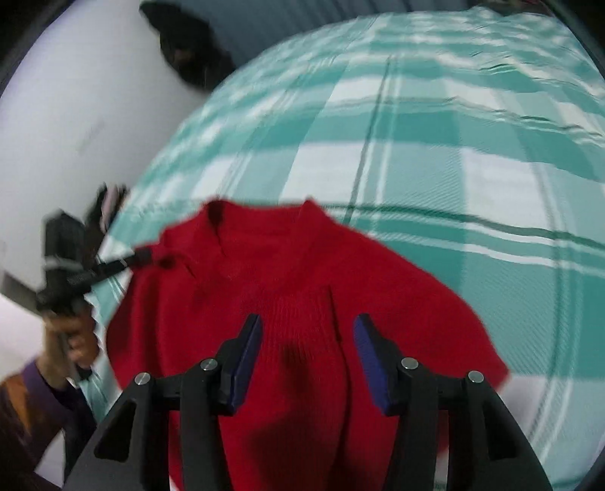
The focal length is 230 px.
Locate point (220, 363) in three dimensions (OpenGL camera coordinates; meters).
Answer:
(-0.031, -0.039, -0.076)

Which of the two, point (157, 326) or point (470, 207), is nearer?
point (470, 207)

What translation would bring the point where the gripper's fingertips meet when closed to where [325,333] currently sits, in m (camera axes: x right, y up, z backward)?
(0.011, -0.009, -0.007)

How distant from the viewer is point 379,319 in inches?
5.07

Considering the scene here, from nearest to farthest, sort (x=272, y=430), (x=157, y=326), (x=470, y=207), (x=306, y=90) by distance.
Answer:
(x=272, y=430) < (x=470, y=207) < (x=157, y=326) < (x=306, y=90)

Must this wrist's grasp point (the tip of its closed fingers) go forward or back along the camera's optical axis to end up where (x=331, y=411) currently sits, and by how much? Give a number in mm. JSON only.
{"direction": "back", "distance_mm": 21}

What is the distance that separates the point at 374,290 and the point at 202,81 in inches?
98.23

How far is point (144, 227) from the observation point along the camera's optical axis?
0.384 m

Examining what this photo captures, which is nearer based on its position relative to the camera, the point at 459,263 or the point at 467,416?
the point at 467,416

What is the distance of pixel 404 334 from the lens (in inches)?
4.68

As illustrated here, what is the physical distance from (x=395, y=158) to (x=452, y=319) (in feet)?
0.462

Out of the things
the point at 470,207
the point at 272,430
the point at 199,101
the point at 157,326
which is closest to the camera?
the point at 272,430

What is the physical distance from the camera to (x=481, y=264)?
11.7 centimetres

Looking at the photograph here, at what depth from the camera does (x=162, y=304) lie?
203mm

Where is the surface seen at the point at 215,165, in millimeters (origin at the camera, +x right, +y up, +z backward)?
(-139, 144, -322)

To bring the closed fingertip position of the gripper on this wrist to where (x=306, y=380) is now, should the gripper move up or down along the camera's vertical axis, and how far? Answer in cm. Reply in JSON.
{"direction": "down", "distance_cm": 3.5}

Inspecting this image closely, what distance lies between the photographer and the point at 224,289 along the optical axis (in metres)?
0.187

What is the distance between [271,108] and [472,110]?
0.313m

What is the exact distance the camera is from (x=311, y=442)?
10.1 cm

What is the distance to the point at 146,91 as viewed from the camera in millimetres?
1325

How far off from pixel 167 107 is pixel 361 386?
2.463m

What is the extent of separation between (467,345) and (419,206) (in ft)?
0.333

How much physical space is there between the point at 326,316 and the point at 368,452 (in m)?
0.089

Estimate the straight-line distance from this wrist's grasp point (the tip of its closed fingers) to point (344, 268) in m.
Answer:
0.046

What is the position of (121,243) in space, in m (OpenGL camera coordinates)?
(-0.459, 0.038, -0.447)

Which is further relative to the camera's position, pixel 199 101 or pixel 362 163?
pixel 199 101

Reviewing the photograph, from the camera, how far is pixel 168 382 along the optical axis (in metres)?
0.068
